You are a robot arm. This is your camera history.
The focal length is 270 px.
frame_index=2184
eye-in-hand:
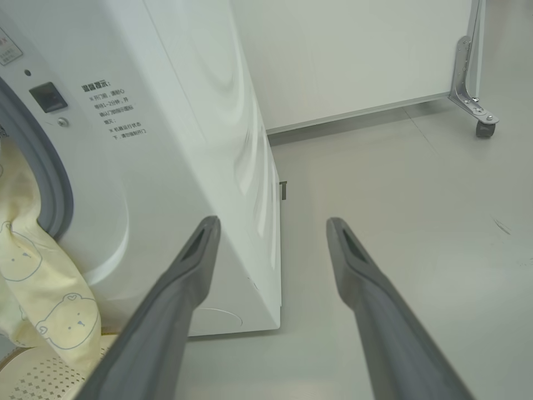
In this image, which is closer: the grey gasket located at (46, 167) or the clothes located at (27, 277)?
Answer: The grey gasket.
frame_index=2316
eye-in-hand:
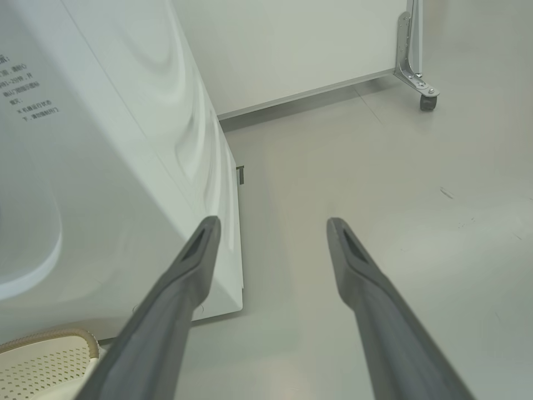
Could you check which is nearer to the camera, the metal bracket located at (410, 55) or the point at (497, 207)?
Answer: The point at (497, 207).
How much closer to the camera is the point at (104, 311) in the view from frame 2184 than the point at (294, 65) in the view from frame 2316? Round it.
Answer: 0.34 m.
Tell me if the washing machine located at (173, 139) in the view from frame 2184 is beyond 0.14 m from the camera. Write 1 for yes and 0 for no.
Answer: 1
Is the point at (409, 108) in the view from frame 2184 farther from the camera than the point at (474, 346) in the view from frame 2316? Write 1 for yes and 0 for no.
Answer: 1
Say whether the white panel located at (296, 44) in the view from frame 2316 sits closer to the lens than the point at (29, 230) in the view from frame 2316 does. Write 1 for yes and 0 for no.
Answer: 0
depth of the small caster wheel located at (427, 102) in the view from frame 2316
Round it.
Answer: 0.74 m.
